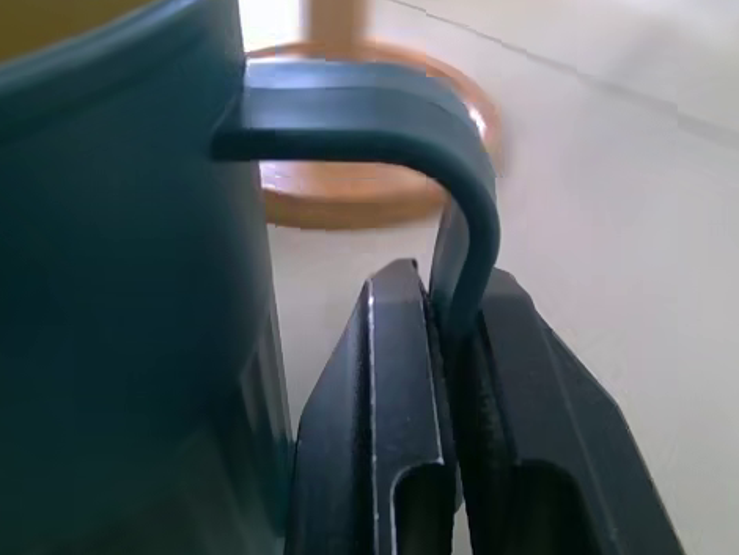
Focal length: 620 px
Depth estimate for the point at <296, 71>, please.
Approximately 6.7 centimeters.
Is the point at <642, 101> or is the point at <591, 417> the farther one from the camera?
The point at <642, 101>.
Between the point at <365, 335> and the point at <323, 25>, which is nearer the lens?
The point at <365, 335>.
